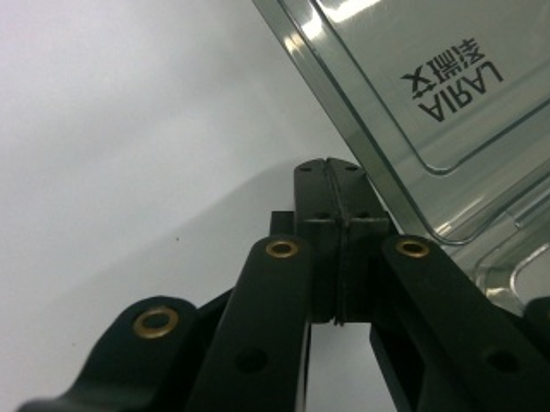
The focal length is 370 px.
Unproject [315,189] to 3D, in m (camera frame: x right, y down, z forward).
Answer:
(0.011, -0.004, 0.097)

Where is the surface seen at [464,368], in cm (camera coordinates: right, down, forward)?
(2.5, 2.2, 4.8)

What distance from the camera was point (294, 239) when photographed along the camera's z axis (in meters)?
0.079

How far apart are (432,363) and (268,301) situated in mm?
27

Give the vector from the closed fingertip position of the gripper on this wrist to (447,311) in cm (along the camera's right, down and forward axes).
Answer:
(1.0, 1.5, -5.3)

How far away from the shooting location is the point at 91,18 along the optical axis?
0.472 feet

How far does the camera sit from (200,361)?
64 millimetres

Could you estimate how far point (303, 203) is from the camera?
90 millimetres

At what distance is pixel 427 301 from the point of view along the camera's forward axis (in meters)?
0.060

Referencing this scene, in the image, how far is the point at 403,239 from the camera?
78 mm

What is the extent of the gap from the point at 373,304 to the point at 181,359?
44 millimetres

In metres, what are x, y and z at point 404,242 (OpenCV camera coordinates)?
(0.027, 0.008, 0.077)

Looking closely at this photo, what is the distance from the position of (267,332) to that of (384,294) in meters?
0.030

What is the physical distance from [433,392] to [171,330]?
4.2 cm

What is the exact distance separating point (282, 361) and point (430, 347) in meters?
0.023

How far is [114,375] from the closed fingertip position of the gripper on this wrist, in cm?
7.4

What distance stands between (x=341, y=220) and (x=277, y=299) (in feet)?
0.093

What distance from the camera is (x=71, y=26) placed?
0.143 metres

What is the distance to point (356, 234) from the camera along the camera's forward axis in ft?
0.268

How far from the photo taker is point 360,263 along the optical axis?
0.083 meters
